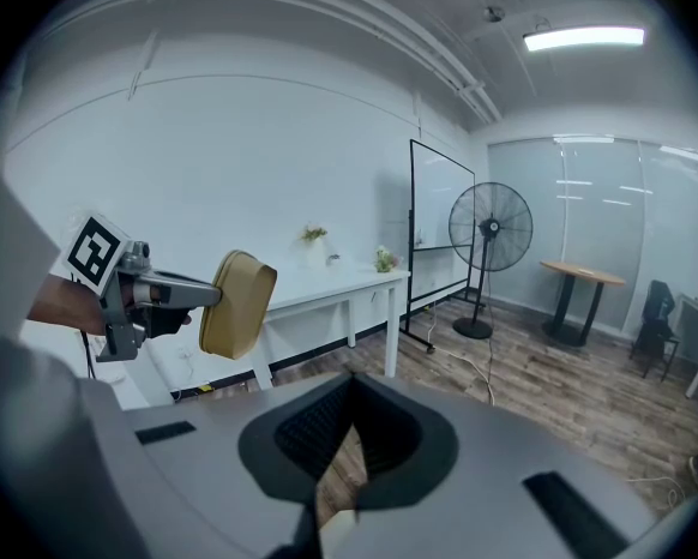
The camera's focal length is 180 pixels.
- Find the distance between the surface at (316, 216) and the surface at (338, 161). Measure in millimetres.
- That's roughly 471 millimetres.
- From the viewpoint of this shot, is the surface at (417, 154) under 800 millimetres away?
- No.
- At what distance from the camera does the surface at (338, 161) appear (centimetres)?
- Depth: 122.4 centimetres.
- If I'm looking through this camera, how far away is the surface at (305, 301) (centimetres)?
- Maybe 68.9 centimetres.
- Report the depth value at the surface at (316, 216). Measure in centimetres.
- Around 122.8 centimetres.
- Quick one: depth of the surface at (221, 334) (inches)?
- About 8.3 inches from the camera.
